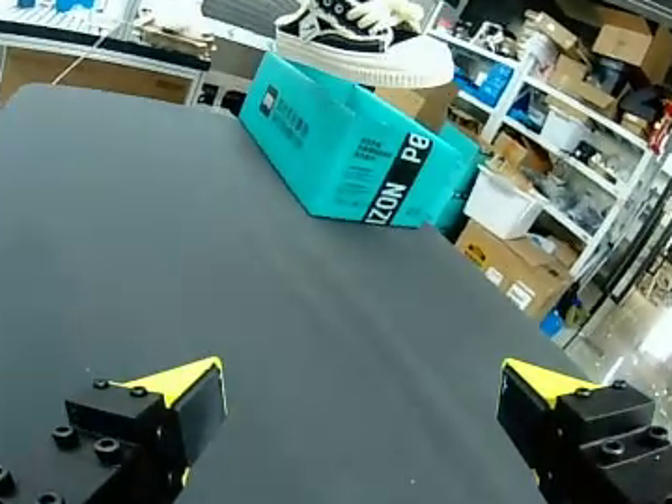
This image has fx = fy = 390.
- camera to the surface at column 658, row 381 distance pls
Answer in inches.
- Approx. 103 in
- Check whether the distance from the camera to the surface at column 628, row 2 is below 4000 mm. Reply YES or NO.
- YES
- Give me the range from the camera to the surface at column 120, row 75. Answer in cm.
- Approx. 104 cm
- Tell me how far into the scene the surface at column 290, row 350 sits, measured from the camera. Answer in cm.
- Approx. 30 cm
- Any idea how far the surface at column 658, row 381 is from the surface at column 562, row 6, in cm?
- Approx. 358 cm
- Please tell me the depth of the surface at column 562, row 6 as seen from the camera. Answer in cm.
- Approx. 253 cm
